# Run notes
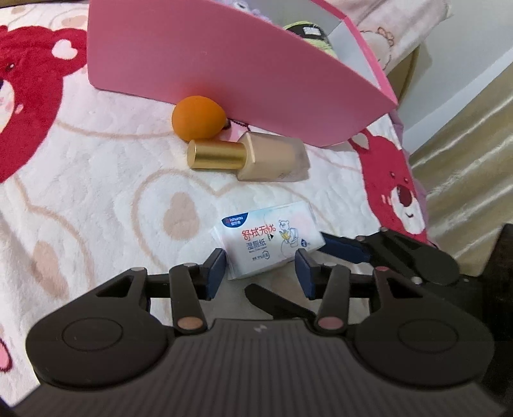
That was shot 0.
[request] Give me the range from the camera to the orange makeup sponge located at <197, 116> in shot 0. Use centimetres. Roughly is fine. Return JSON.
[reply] {"result_cm": 17}
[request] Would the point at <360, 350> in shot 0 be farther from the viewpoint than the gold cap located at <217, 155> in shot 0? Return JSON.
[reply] {"result": false}
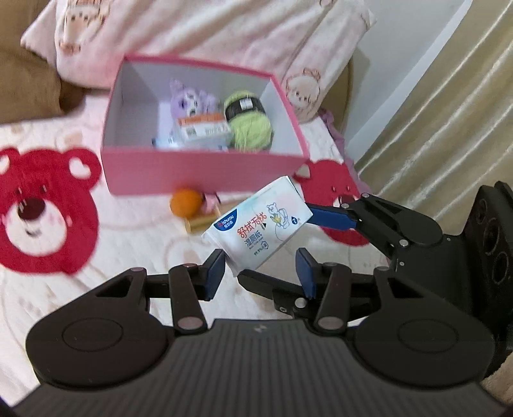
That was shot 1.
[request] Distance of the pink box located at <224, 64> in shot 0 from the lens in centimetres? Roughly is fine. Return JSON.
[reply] {"result_cm": 16}
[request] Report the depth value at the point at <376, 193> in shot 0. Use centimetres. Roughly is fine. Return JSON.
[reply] {"result_cm": 30}
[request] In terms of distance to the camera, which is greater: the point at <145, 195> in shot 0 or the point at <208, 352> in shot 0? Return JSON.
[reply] {"result": "point at <145, 195> in shot 0"}
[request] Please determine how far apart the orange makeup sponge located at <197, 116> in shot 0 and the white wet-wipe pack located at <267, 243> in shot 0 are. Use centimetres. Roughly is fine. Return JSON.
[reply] {"result_cm": 11}
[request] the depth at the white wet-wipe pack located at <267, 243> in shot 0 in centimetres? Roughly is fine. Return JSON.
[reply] {"result_cm": 16}
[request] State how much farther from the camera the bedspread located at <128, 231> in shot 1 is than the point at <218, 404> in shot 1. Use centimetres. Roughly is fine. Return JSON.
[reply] {"result_cm": 25}
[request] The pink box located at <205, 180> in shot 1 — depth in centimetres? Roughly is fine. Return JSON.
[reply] {"result_cm": 32}
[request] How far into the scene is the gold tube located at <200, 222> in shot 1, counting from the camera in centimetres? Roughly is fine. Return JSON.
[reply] {"result_cm": 32}
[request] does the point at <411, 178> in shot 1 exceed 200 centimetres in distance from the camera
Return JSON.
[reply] {"result": false}
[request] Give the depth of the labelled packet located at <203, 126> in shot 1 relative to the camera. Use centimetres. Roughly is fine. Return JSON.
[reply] {"result_cm": 36}
